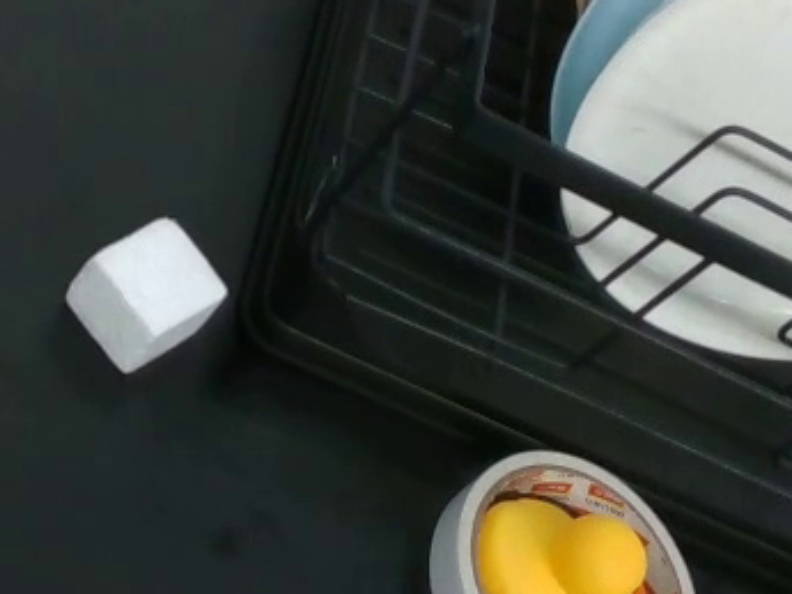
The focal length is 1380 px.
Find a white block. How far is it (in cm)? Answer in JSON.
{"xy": [148, 287], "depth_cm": 44.8}
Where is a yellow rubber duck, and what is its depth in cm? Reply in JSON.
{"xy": [549, 567], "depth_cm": 46.3}
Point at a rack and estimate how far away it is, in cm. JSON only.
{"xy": [418, 274], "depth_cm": 52.6}
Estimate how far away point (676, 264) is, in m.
0.533
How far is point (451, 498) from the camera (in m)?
0.492
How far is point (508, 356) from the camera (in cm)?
51.2
